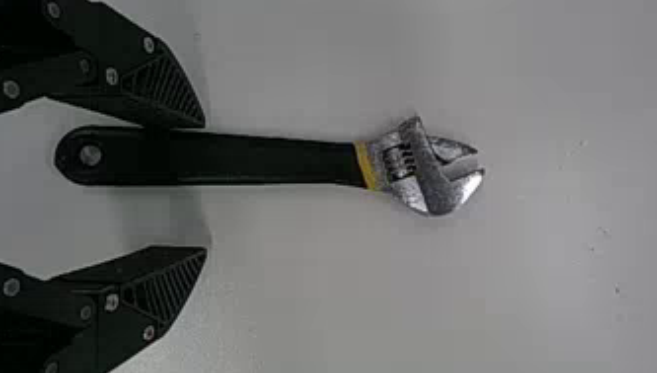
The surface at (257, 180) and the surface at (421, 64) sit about 0.10 m from each other.
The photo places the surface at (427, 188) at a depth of 0.20 m.
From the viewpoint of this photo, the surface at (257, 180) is 0.19 m away.
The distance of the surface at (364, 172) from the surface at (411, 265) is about 0.05 m.
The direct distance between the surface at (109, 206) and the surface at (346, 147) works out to 0.11 m.
